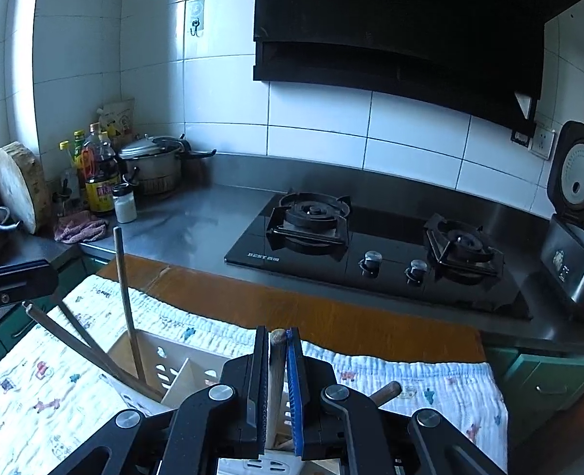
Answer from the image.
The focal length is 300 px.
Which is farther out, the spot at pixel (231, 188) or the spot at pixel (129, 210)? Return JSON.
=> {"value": "spot at pixel (231, 188)"}
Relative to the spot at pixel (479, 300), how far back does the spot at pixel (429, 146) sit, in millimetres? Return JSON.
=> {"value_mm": 279}
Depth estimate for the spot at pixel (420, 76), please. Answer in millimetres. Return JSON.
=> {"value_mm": 719}
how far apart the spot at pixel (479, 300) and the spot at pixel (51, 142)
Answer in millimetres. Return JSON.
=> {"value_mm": 1332}
